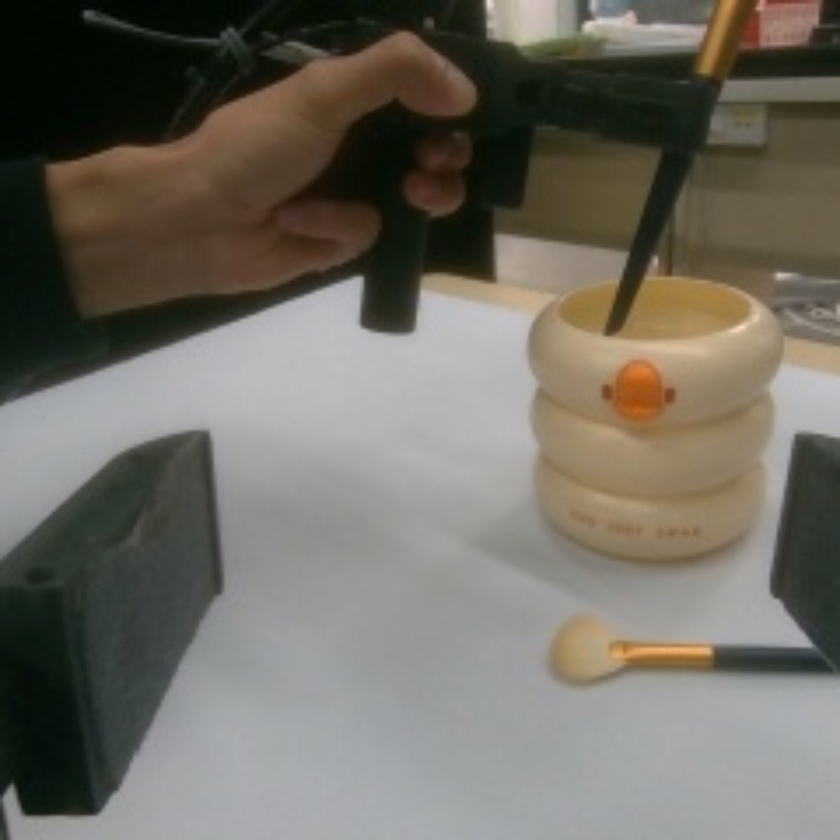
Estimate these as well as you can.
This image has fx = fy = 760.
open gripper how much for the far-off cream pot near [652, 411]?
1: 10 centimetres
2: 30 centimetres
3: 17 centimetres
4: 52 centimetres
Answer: 1
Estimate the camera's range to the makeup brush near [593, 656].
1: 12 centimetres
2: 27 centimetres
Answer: 2
